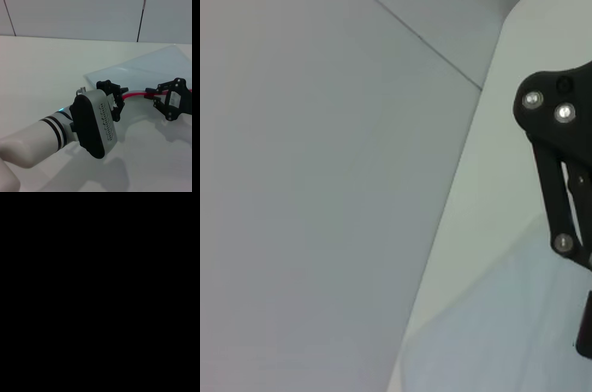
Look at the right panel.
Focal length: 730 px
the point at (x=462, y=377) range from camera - 20 in
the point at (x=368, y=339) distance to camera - 23 in
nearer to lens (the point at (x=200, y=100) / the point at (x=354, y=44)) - the point at (x=200, y=100)
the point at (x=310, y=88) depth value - 24 in
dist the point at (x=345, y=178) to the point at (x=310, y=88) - 3 in
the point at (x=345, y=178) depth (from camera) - 24 in
